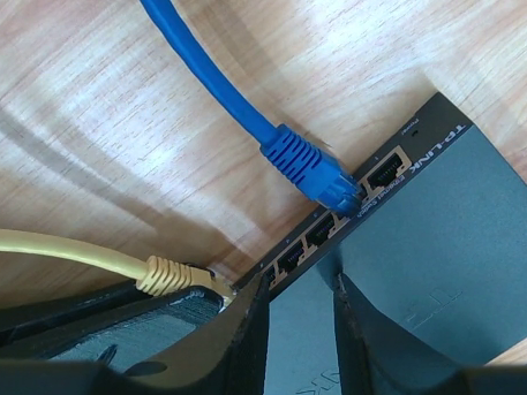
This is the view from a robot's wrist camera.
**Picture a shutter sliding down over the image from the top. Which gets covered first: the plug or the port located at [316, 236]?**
The plug.

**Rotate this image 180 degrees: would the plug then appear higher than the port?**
No.

